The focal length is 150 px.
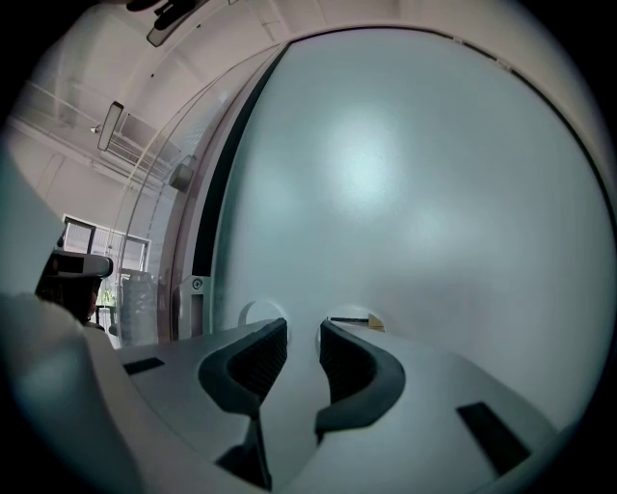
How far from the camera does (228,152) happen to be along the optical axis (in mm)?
161

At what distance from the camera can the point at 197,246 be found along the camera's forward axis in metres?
0.128

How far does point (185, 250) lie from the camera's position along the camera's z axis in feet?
0.371

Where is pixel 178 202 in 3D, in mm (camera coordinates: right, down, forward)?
(-146, -53, 131)

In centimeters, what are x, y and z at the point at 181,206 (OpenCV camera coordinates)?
(-13.6, -4.5, 12.8)

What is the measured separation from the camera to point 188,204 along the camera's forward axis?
0.411 ft

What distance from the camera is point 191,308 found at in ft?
0.357

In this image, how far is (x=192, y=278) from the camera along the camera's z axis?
115 mm

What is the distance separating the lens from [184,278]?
0.361 ft

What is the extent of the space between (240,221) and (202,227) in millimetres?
45

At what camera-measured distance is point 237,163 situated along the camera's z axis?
0.602 feet
